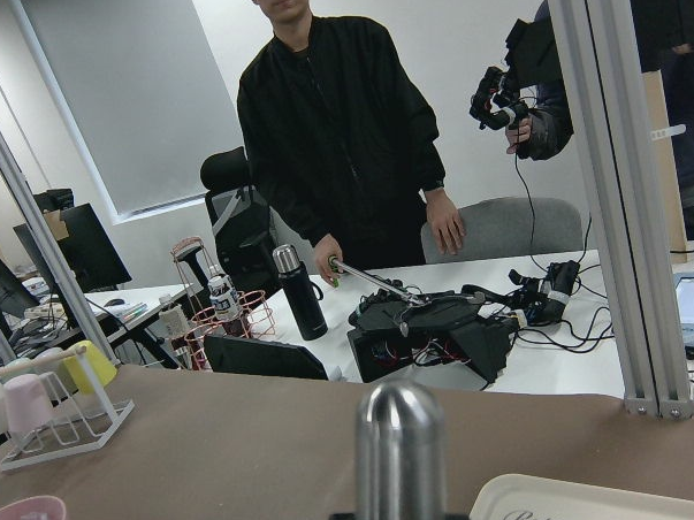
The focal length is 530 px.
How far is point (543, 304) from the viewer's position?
103.5 centimetres

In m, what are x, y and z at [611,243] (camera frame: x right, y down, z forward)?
(0.270, -0.017, 0.539)

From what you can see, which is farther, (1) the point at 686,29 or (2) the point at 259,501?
(1) the point at 686,29

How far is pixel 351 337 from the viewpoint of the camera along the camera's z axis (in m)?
1.02

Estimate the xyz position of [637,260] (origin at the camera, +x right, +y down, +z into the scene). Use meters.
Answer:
(0.292, 0.001, 0.533)

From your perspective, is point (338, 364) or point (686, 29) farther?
point (338, 364)

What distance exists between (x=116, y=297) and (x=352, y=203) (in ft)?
4.53

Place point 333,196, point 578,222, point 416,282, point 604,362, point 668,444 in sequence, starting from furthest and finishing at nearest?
1. point 333,196
2. point 416,282
3. point 578,222
4. point 604,362
5. point 668,444

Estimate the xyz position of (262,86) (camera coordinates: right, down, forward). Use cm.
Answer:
(-24.9, -51.5, 157.8)

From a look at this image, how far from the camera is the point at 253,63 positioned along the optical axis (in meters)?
1.61

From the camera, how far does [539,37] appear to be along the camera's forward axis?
1.05m

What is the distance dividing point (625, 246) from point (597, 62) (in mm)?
183

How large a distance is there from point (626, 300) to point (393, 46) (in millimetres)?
1183

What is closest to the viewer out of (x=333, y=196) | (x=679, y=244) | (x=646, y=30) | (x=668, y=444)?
(x=668, y=444)

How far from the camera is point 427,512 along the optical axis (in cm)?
10.9

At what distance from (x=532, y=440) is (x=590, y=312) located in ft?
1.66

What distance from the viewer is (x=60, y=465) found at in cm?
96.0

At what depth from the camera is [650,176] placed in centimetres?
49.6

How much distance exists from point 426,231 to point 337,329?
1.401 ft

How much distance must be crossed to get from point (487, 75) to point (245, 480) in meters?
1.00

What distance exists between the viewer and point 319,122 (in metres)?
1.55

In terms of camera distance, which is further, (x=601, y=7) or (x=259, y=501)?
(x=259, y=501)

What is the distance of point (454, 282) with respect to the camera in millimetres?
1390
